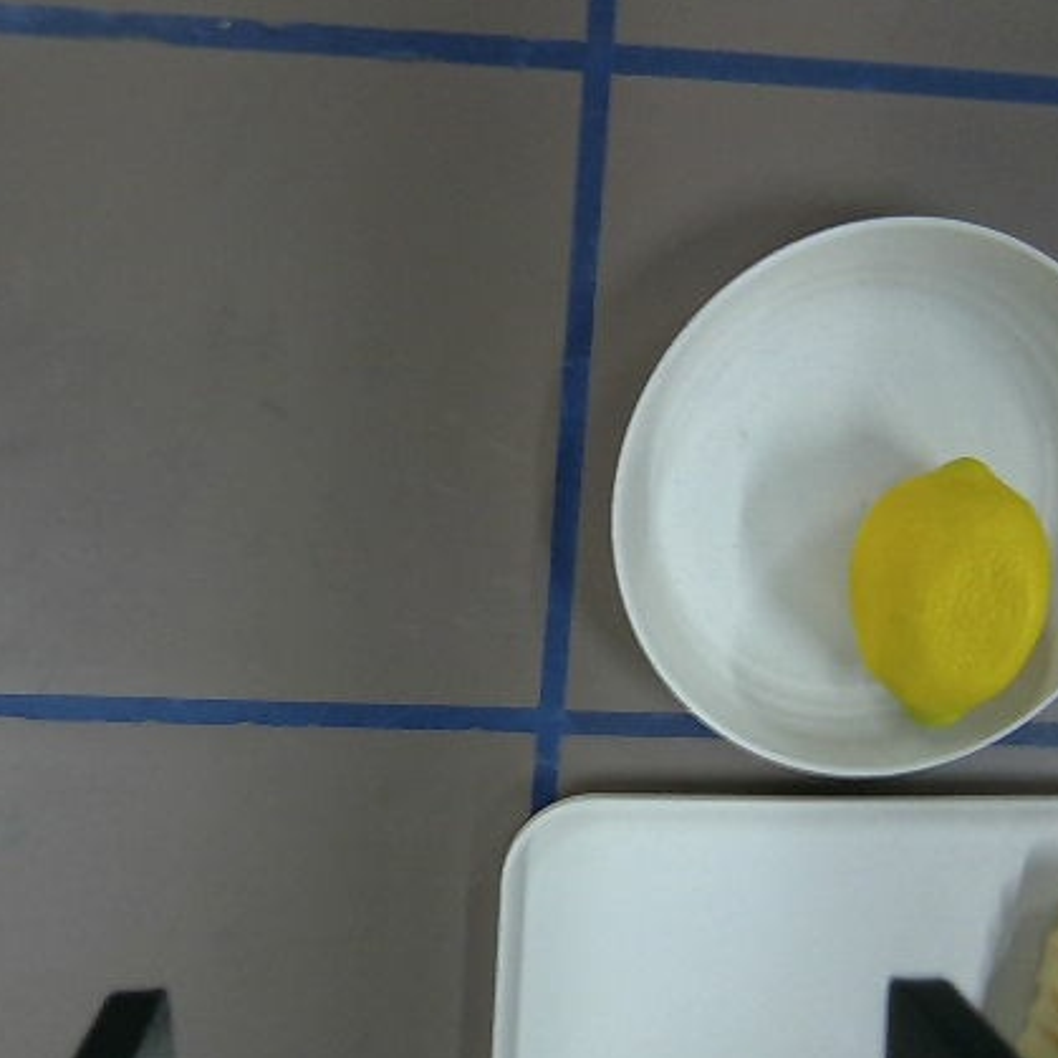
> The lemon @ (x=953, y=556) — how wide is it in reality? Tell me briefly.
Looks like 2.7 inches.
